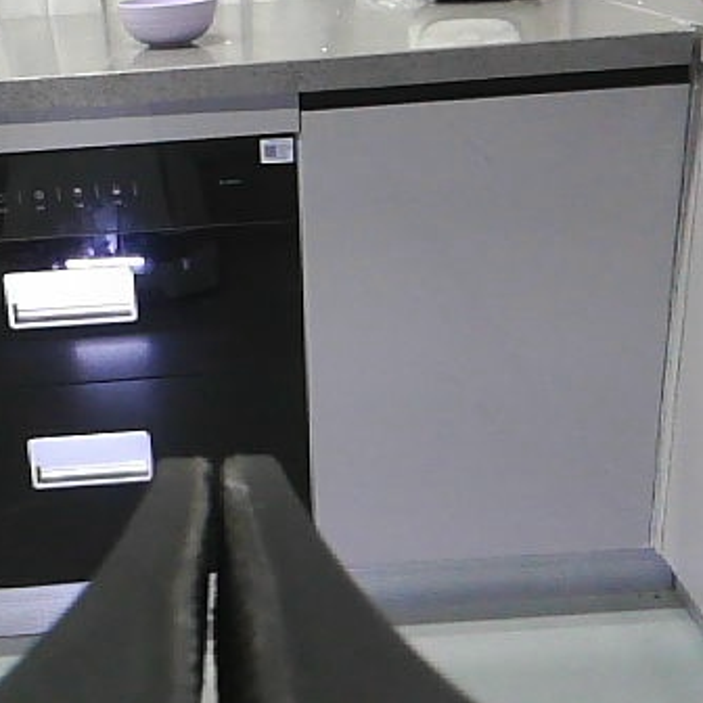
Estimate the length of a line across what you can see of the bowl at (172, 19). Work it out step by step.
Real size ≈ 11.4 cm
Edges: (122, 19), (212, 19)
Size in the image = 212 - 122 = 90 px
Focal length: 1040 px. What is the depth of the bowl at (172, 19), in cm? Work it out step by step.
Distance = focal length · real size / size in the image = 1040 · 11.4 / 90 = 131.7 cm
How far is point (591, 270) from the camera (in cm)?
130.4
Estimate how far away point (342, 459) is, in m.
1.411
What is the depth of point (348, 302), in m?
1.322
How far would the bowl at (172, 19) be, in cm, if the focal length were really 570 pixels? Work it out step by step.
Distance = focal length · real size / size in the image = 570 · 11.4 / 90 = 72.2 cm
